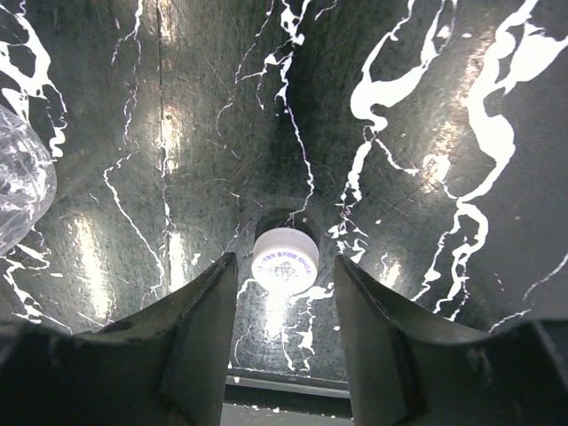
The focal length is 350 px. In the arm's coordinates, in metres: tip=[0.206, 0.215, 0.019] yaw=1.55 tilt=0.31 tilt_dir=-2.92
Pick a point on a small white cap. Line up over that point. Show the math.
Small white cap: at (285, 253)
Spot straight below the gripper: (283, 260)
Error right in the image ≈ 0.001 m
Error up in the image ≈ 0.004 m
Image right, in the arm's axes = (cos(yaw), sin(yaw)) = (cos(1.55), sin(1.55)) = (0.021, 1.000)
Image up, in the arm's axes = (-sin(yaw), cos(yaw)) = (-1.000, 0.021)
Move = error right * image right + error up * image up = 0.001 * (0.021, 1.000) + 0.004 * (-1.000, 0.021) = (-0.004, 0.001) m
Goal = tip + move = (0.206, 0.215) + (-0.004, 0.001) = (0.202, 0.216) m
Distance to move = sqrt((-0.004)^2 + 0.001^2) = 0.004 m
Lined up before moving (within 0.02 m)? 0.004 < 0.02, so yes
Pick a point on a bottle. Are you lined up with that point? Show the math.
Bottle: at (28, 181)
Spot straight below the gripper: (283, 260)
Error right in the image ≈ -0.110 m
Error up in the image ≈ 0.031 m
Image right, in the arm's axes = (cos(yaw), sin(yaw)) = (cos(1.55), sin(1.55)) = (0.021, 1.000)
Image up, in the arm's axes = (-sin(yaw), cos(yaw)) = (-1.000, 0.021)
Move = error right * image right + error up * image up = -0.110 * (0.021, 1.000) + 0.031 * (-1.000, 0.021) = (-0.033, -0.109) m
Goal = tip + move = (0.206, 0.215) + (-0.033, -0.109) = (0.173, 0.106) m
Distance to move = sqrt((-0.033)^2 + (-0.109)^2) = 0.114 m
Lined up (within 0.02 m)? 0.114 >= 0.02, so no
